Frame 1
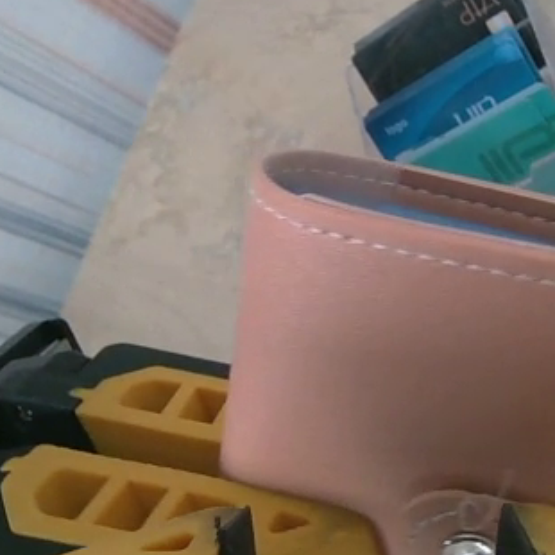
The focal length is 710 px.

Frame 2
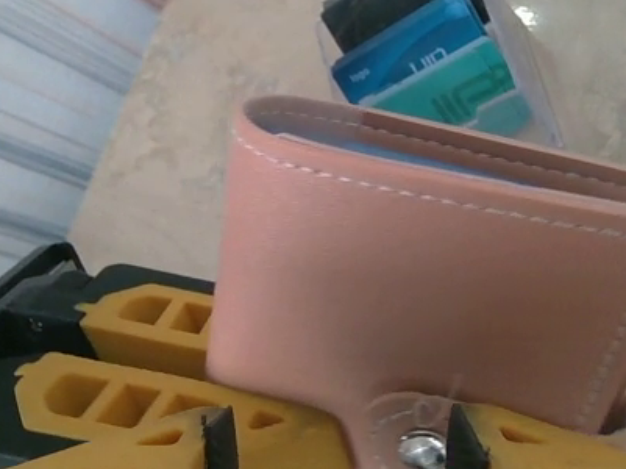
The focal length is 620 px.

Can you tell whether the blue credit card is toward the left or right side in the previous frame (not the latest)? right
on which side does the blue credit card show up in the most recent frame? right
